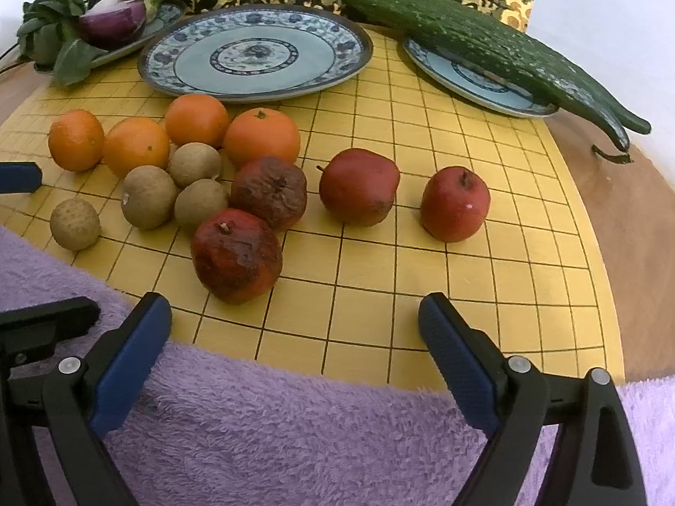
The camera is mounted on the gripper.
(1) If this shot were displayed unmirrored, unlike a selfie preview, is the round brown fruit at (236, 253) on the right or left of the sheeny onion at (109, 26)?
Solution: right
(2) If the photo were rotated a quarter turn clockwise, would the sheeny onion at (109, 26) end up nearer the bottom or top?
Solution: top
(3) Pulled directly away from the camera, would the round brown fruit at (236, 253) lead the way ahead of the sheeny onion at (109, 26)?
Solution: no
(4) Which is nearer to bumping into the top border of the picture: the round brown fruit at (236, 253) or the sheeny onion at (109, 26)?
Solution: the sheeny onion
